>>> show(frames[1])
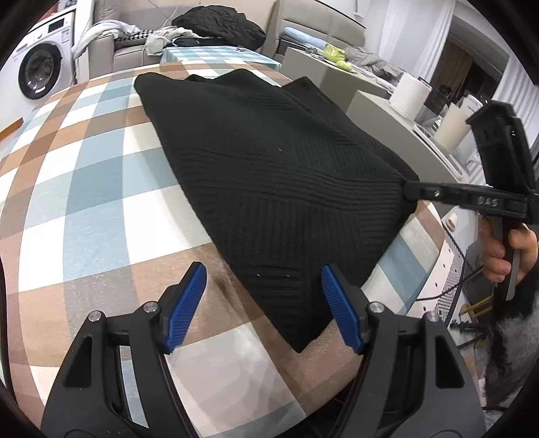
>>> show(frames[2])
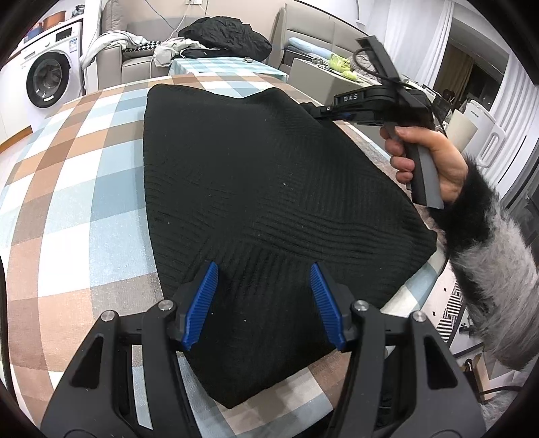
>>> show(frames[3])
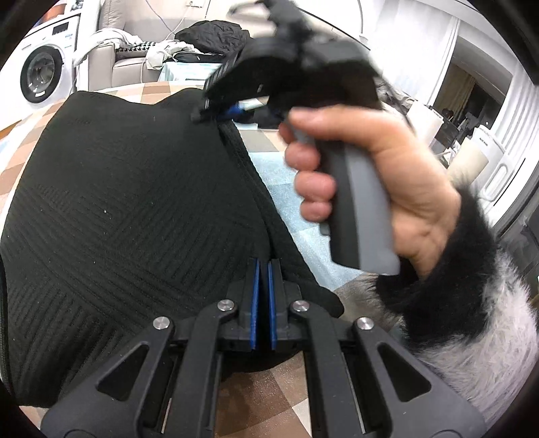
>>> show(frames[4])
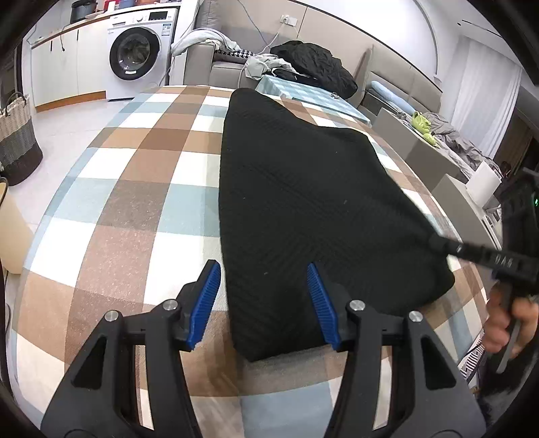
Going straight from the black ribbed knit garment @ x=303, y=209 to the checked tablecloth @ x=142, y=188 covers 18.4 centimeters.
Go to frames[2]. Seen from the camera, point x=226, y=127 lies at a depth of 25.5 centimeters.
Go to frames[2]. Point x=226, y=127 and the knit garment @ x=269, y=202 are 13.4 centimeters apart.
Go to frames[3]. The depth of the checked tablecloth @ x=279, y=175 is 27.1 centimeters.
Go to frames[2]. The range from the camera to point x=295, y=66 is 100.8 centimeters.
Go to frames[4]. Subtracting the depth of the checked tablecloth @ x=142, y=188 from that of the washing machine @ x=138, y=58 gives 103.1 centimeters.
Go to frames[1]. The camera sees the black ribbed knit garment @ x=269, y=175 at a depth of 18.0 centimeters.
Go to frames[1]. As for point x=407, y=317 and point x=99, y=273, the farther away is point x=99, y=273.
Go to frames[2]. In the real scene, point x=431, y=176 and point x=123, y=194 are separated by 36.3 centimeters, point to point.
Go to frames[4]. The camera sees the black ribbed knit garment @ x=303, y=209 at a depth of 22.2 centimeters.
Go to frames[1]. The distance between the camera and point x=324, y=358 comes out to 12.5 centimeters.
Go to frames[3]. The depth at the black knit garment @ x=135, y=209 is 14.3 centimeters.
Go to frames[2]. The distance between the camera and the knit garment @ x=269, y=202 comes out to 18.8 centimeters.
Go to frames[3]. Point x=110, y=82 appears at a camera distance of 105.8 centimeters.
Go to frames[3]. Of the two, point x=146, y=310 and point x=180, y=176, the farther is point x=180, y=176.
